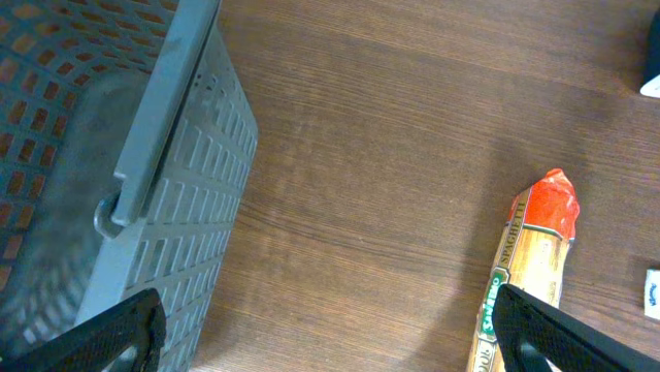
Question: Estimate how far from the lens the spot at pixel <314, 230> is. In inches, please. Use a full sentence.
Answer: The distance from the camera to the spot at pixel <314, 230> is 16.3 in.

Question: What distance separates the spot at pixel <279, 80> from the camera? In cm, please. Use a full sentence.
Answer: In this image, the depth of the spot at pixel <279, 80> is roughly 44.1 cm.

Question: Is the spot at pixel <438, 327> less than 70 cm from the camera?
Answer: Yes

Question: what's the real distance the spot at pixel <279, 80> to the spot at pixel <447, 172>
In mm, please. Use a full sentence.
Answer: The direct distance between the spot at pixel <279, 80> and the spot at pixel <447, 172> works out to 245 mm.

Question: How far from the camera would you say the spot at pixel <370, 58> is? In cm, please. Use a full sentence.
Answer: Relative to the camera, the spot at pixel <370, 58> sits at a depth of 44.0 cm.

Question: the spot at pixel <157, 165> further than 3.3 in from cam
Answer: Yes

